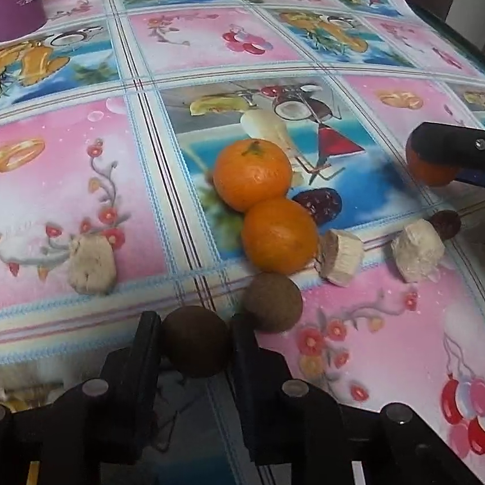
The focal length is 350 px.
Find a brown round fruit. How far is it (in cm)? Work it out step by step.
Location: (197, 345)
Endpoints: (196, 305), (196, 377)
Size in the image = 377 - 305 = 72 px
Actual size ≈ 2.5 cm
Depth = focal length · actual size / size in the image = 350 · 2.5 / 72 = 12.2 cm
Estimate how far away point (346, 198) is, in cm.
17.1
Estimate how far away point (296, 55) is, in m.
0.25
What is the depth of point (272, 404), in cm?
7.8
